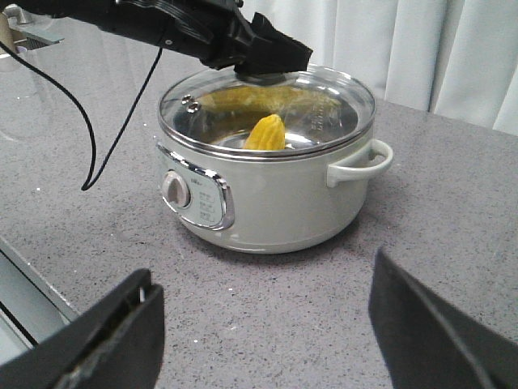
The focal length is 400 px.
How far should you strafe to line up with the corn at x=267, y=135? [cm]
Right 0.7 cm
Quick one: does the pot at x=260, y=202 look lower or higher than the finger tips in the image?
Higher
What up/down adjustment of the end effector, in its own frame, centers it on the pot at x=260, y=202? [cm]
Down 7.4 cm
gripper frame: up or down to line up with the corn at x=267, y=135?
Down
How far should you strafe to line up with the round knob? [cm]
Left 8.7 cm
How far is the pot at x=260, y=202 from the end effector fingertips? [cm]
25.4 cm
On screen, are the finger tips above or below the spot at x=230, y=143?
Below
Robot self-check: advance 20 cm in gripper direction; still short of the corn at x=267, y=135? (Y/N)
Y
